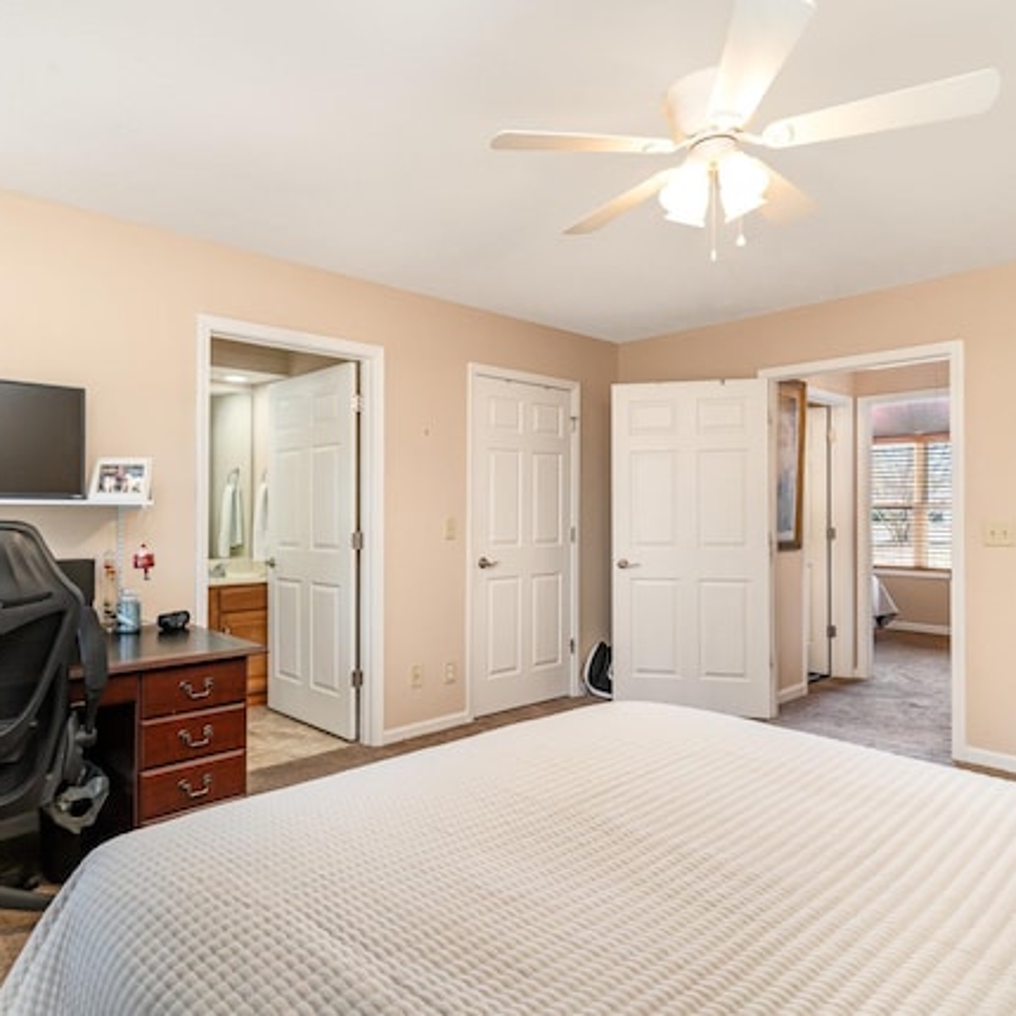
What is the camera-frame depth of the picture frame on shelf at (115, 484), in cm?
281.2
